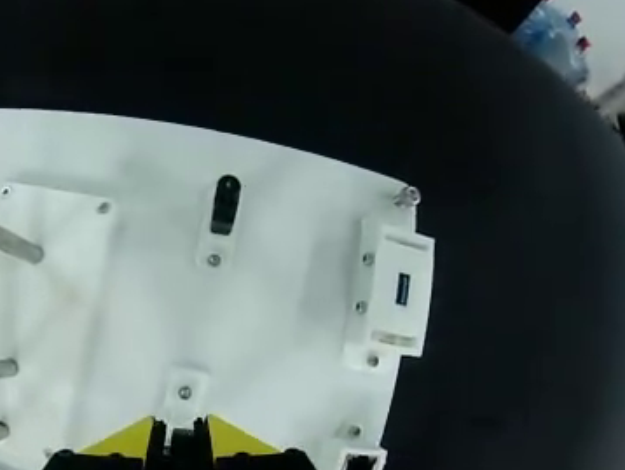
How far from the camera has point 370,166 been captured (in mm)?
184

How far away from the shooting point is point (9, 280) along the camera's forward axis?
11.3 centimetres

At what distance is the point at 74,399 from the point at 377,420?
0.129m

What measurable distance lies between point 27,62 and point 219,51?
111 millimetres

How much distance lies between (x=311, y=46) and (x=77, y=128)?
13.5 centimetres

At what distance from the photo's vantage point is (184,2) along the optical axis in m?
0.185

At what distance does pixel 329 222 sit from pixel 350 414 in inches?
3.24

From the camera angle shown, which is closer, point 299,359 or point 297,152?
point 299,359

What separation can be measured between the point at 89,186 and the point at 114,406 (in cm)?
9.4

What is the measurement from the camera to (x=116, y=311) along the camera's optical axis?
0.126m

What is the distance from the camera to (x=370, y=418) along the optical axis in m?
0.146

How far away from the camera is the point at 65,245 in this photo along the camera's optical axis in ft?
0.408

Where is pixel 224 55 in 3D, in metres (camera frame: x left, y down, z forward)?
(0.040, -0.098, 0.179)

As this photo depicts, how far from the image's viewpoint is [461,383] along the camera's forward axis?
0.173m

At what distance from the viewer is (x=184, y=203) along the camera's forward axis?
146mm

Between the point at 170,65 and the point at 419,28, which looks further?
the point at 419,28

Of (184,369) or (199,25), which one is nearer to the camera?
(184,369)

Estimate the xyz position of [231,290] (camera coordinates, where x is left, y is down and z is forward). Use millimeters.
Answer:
(32, 22, 142)

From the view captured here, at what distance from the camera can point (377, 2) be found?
0.752 ft

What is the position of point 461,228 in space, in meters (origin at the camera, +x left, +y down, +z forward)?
(-0.084, -0.006, 0.193)

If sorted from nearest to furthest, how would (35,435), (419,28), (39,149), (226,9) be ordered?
(35,435) < (39,149) < (226,9) < (419,28)

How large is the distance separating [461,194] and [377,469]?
0.146m

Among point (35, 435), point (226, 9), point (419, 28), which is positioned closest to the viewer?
point (35, 435)
